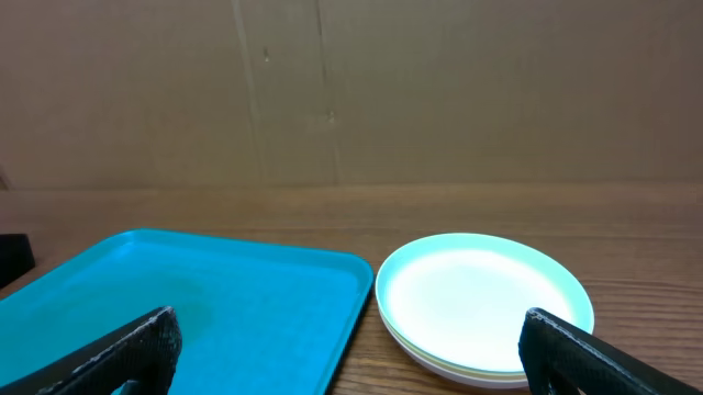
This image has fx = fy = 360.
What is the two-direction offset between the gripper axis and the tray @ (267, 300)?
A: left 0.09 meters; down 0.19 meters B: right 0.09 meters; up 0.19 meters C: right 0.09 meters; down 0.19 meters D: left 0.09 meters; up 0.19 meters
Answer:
A
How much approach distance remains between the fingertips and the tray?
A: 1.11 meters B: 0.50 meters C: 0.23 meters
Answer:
C
